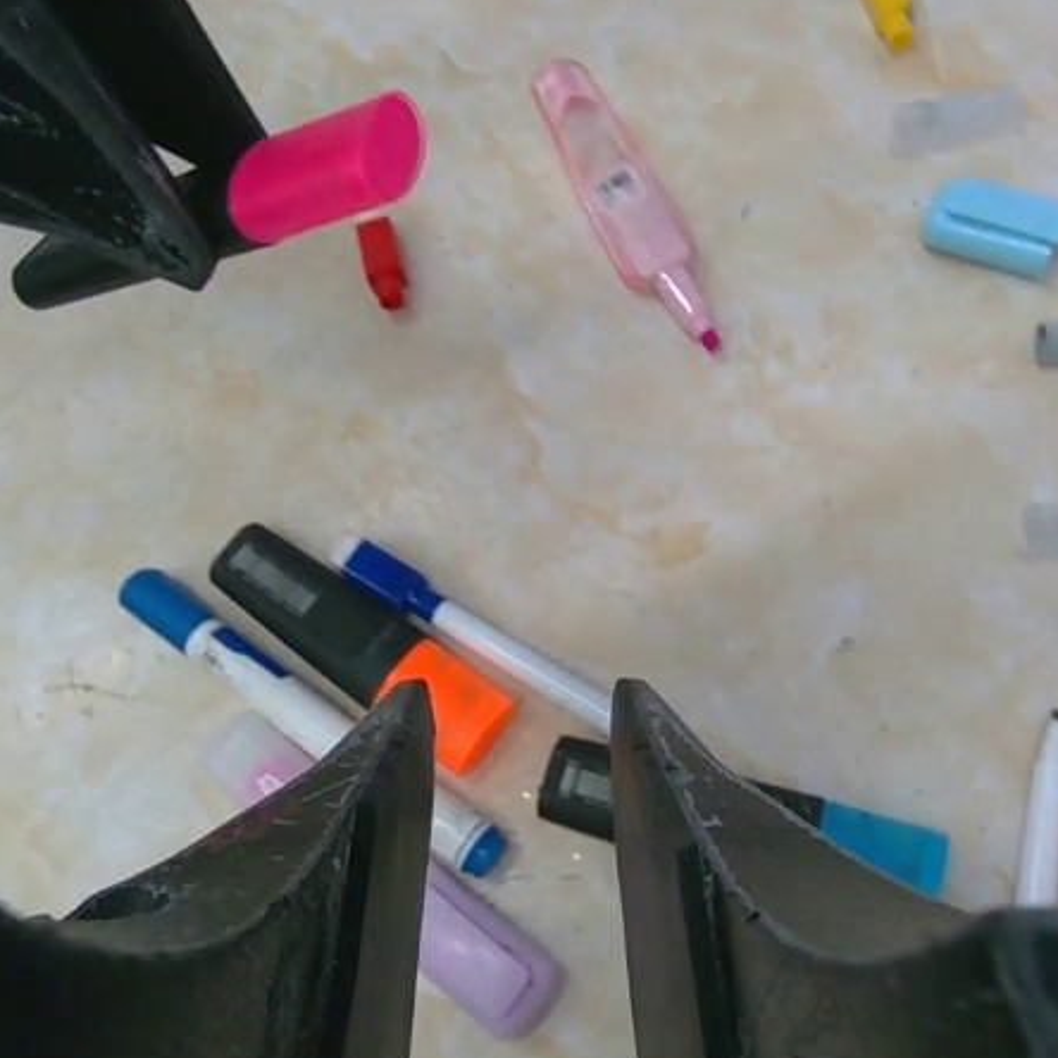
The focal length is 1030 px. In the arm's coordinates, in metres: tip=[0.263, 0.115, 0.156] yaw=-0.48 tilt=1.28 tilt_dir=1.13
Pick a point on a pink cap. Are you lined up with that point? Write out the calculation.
Pink cap: at (322, 172)
Where the gripper would land if lowered straight down: (592, 852)
Gap right in the picture ≈ -0.036 m
Gap up in the picture ≈ 0.097 m
Picture right, in the arm's axes = (cos(yaw), sin(yaw)) = (cos(-0.48), sin(-0.48)) = (0.887, -0.462)
Picture up, in the arm's axes = (-sin(yaw), cos(yaw)) = (0.462, 0.887)
Move = gap right × picture right + gap up × picture up = -0.036 × (0.887, -0.462) + 0.097 × (0.462, 0.887) = (0.013, 0.103) m
Target = tip + move = (0.263, 0.115) + (0.013, 0.103) = (0.276, 0.218) m
Length of the move = √(0.013² + 0.103²) = 0.104 m
Lined up (within 0.02 m)? 0.104 ≥ 0.02, so no
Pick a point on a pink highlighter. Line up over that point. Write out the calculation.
Pink highlighter: at (630, 208)
Where the gripper would land if lowered straight down: (592, 852)
Gap right in the picture ≈ 0.018 m
Gap up in the picture ≈ 0.206 m
Picture right, in the arm's axes = (cos(yaw), sin(yaw)) = (cos(-0.48), sin(-0.48)) = (0.887, -0.462)
Picture up, in the arm's axes = (-sin(yaw), cos(yaw)) = (0.462, 0.887)
Move = gap right × picture right + gap up × picture up = 0.018 × (0.887, -0.462) + 0.206 × (0.462, 0.887) = (0.111, 0.174) m
Target = tip + move = (0.263, 0.115) + (0.111, 0.174) = (0.374, 0.289) m
Length of the move = √(0.111² + 0.174²) = 0.206 m
Lined up to begin with (within 0.02 m)? 0.206 ≥ 0.02, so no
